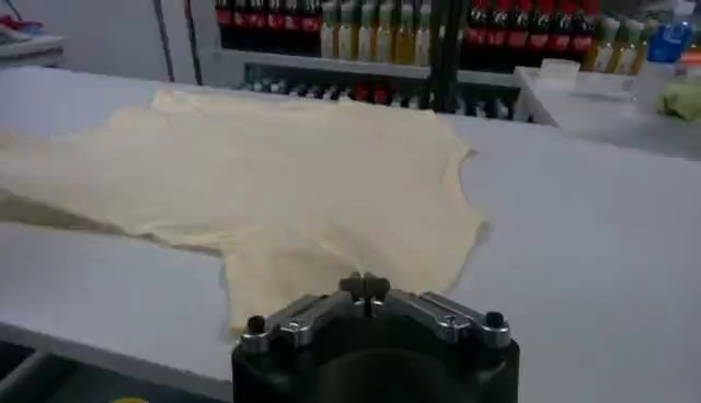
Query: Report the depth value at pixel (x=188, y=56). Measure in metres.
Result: Maybe 2.1 metres.
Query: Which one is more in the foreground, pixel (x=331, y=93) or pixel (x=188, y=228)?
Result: Pixel (x=188, y=228) is nearer the lens.
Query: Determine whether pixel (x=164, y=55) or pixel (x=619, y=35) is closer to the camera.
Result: That's pixel (x=619, y=35).
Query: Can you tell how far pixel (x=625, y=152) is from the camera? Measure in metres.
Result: Maybe 0.6 metres.
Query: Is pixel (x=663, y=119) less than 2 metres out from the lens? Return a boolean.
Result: true
